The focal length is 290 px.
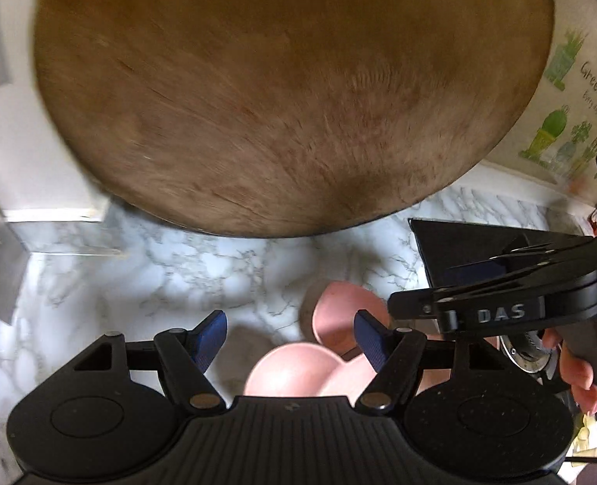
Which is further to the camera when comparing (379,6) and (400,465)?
(379,6)

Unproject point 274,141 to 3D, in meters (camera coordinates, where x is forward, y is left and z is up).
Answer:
(0.198, 0.017, 0.072)

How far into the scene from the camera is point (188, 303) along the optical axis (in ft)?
0.853

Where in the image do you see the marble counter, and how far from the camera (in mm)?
(158, 274), 268 mm

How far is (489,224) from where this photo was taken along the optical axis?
0.417m

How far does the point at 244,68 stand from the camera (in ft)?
0.466

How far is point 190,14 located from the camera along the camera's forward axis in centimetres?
10.4

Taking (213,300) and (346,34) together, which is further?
(213,300)

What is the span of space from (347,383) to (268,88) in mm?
214

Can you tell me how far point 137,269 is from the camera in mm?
265

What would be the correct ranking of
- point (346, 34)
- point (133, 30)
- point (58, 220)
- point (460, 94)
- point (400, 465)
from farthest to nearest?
point (58, 220) → point (460, 94) → point (346, 34) → point (133, 30) → point (400, 465)

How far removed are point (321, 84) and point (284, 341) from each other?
216 millimetres

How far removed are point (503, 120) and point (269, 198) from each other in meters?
0.239

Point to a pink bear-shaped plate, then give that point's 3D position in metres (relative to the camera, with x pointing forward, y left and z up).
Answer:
(290, 372), at (0.192, 0.005, -0.092)

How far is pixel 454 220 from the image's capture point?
408 mm

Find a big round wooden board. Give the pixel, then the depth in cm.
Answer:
(286, 103), 17.1 cm

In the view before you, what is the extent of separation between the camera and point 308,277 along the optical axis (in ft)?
0.994

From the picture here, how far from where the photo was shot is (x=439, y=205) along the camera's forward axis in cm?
41.8

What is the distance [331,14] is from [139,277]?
27.8 cm

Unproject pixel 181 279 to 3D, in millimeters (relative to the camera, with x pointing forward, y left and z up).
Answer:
(272, 116, -36)
